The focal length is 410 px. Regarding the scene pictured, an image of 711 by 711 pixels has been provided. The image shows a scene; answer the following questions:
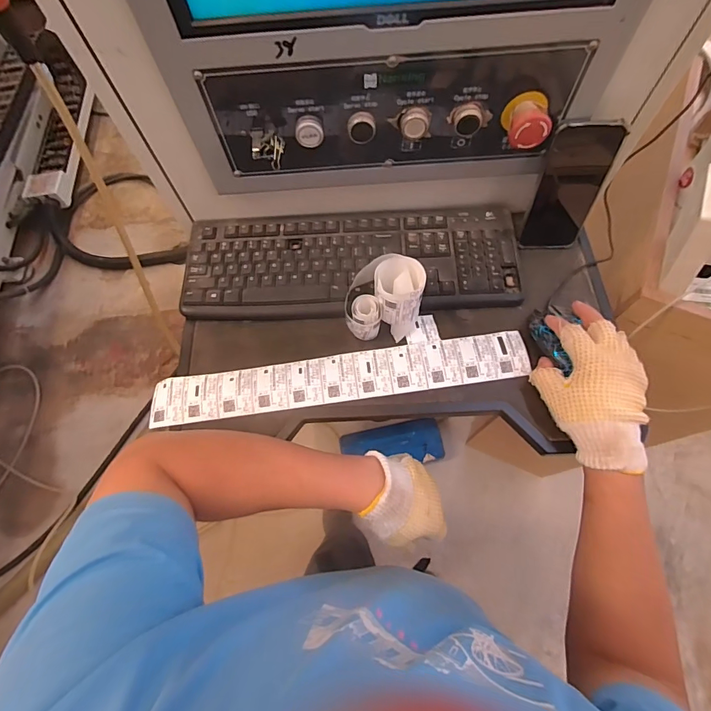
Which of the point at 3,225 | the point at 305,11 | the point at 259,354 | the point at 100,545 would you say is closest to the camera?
the point at 100,545

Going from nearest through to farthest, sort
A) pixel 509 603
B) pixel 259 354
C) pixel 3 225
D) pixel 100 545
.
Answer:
pixel 100 545 → pixel 259 354 → pixel 509 603 → pixel 3 225

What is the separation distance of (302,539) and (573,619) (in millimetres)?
1072

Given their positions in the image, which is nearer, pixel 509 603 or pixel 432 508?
pixel 432 508

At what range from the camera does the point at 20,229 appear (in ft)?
6.470

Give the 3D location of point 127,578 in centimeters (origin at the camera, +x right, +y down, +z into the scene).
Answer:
(-15.4, 15.1, 27.9)

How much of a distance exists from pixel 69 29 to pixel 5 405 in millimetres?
1763

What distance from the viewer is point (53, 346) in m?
1.736

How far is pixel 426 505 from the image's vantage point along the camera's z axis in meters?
0.452

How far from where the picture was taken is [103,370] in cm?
173.2

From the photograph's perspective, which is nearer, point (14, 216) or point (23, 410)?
point (23, 410)

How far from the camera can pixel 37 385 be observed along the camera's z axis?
1672 millimetres

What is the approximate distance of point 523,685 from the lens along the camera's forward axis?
283 mm

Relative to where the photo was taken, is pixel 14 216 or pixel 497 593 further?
pixel 14 216

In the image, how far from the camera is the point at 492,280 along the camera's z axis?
522 millimetres

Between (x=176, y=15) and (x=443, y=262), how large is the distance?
364 millimetres

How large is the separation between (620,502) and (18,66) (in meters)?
2.758

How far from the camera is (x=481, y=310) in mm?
527

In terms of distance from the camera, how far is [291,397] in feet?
1.614

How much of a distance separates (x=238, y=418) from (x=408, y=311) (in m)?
0.237

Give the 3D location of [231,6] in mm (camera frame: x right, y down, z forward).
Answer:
(-103, -290, 341)

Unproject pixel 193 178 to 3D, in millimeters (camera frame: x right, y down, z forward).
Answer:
(-210, -229, 532)

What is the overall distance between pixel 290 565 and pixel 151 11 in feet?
4.500
